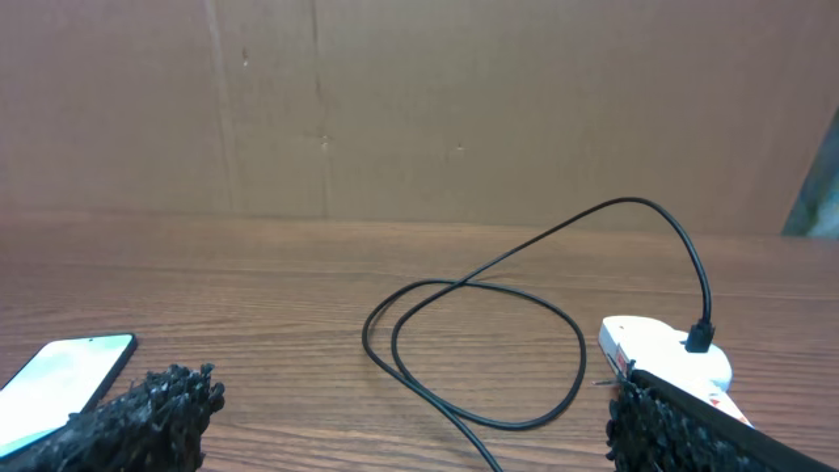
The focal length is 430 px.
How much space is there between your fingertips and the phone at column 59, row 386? 14.4 in
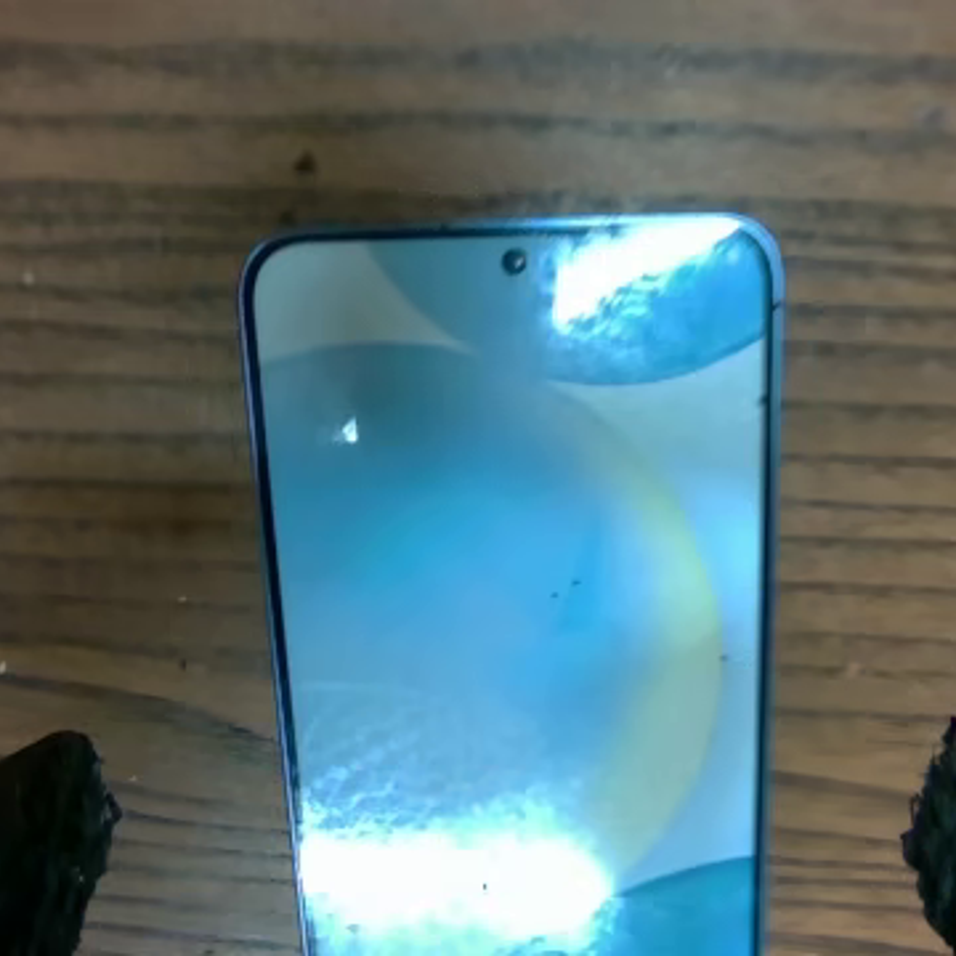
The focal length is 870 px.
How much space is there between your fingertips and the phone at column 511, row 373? 2.2 in
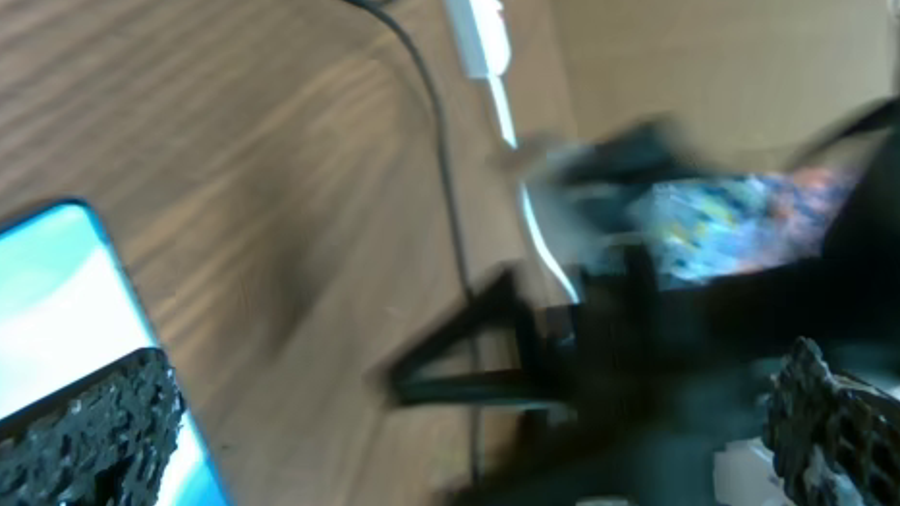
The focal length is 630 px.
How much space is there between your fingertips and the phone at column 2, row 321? 5.5 in
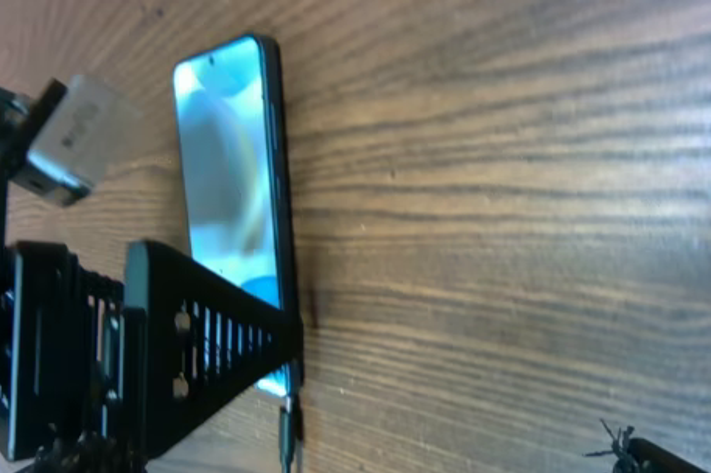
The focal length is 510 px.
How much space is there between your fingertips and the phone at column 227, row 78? 7.2 in
